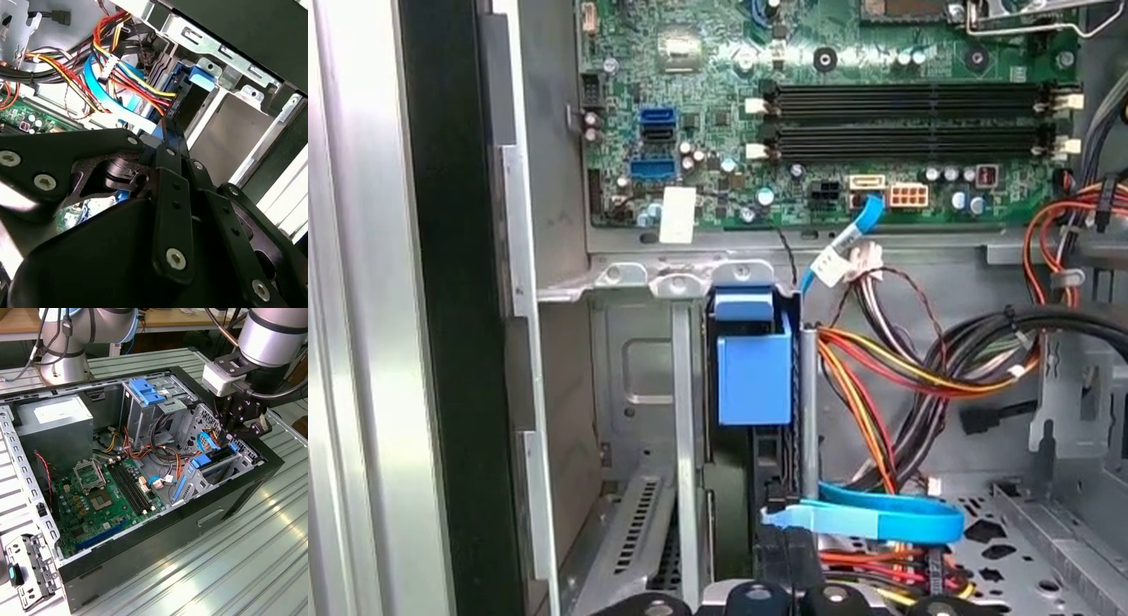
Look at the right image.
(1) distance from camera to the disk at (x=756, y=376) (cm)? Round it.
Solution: 17
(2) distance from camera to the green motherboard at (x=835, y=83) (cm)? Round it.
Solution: 30
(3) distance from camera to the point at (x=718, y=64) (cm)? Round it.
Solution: 30
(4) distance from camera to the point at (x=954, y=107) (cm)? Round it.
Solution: 29
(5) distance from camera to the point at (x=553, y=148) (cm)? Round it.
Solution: 27
